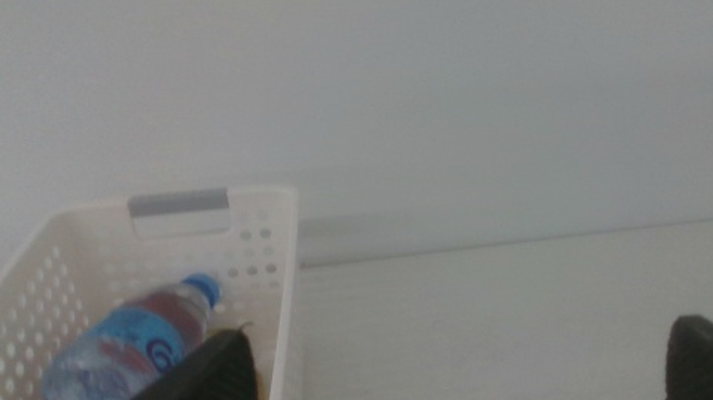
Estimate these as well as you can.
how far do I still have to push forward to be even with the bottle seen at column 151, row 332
roughly 0.265 meters

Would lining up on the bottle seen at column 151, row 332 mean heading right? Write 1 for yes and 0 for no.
0

